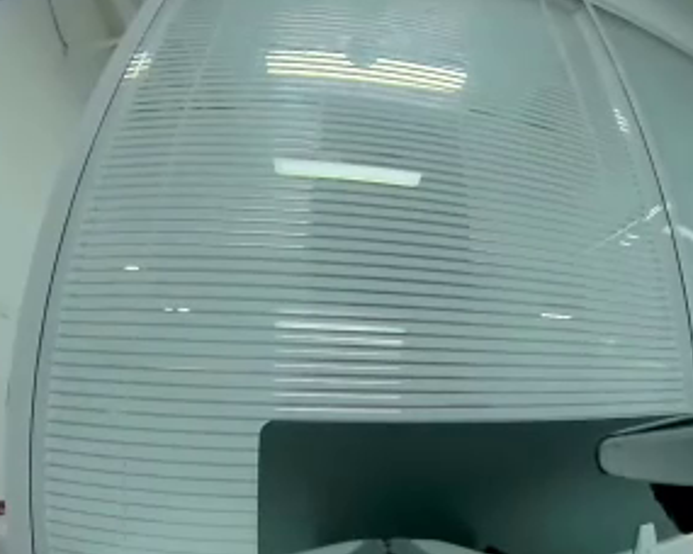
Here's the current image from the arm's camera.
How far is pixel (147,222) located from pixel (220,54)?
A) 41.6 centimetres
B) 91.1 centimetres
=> A
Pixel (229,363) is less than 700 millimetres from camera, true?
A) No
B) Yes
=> B
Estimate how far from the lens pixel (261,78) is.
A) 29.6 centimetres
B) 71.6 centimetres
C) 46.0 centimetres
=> B
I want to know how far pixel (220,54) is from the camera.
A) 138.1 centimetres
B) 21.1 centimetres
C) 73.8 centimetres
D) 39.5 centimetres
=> C
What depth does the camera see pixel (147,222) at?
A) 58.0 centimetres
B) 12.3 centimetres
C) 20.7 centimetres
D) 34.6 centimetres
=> A
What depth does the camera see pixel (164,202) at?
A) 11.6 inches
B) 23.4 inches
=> B
